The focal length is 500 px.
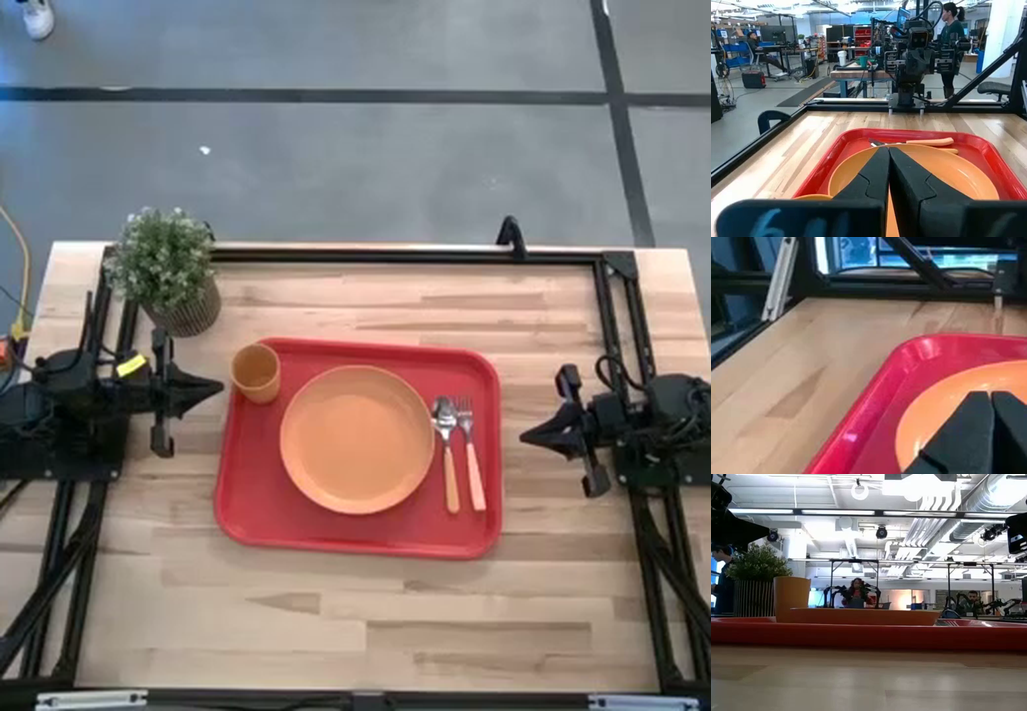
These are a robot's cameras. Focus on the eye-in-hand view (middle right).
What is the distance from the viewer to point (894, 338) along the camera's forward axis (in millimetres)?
637

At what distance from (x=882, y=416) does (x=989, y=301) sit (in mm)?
354

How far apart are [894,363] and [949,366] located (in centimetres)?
6.3

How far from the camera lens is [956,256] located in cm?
105.7

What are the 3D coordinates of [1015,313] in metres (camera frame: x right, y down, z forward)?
(0.210, -0.061, 0.693)

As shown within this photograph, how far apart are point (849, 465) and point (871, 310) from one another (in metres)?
0.373

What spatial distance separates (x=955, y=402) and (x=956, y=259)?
26.22 inches

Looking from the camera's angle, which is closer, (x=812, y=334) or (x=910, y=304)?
(x=812, y=334)

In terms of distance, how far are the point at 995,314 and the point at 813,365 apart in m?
0.272

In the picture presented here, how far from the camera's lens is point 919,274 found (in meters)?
0.756

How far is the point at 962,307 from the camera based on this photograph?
728 mm

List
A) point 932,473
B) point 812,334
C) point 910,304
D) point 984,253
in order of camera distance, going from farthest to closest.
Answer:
1. point 984,253
2. point 910,304
3. point 812,334
4. point 932,473

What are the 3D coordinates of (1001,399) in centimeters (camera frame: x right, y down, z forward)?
(2.7, 0.9, 9.8)

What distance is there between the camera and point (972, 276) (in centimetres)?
80.1

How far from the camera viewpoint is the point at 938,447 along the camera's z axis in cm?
7.7

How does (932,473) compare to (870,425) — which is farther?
(870,425)

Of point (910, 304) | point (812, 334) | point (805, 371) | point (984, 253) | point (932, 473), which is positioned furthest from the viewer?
point (984, 253)

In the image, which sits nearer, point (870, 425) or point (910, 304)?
point (870, 425)

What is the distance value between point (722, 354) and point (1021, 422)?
1.860 ft

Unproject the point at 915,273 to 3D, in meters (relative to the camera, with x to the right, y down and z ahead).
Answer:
(0.078, -0.136, 0.815)

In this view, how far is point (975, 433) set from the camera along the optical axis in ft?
0.267

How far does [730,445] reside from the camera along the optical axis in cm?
44.2

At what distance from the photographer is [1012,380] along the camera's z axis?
1.477ft
